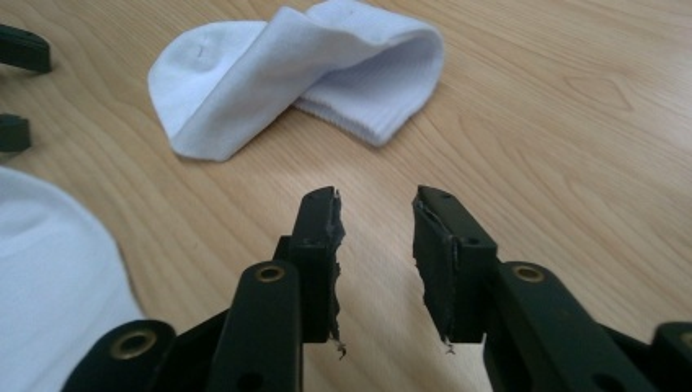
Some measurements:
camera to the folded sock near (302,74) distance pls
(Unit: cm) 16 centimeters
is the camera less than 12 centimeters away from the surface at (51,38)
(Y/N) N
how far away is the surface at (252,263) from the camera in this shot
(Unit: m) 0.15 meters
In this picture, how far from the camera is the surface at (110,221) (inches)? 7 inches
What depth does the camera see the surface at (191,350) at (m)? 0.06 meters
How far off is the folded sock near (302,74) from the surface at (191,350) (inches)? 5 inches
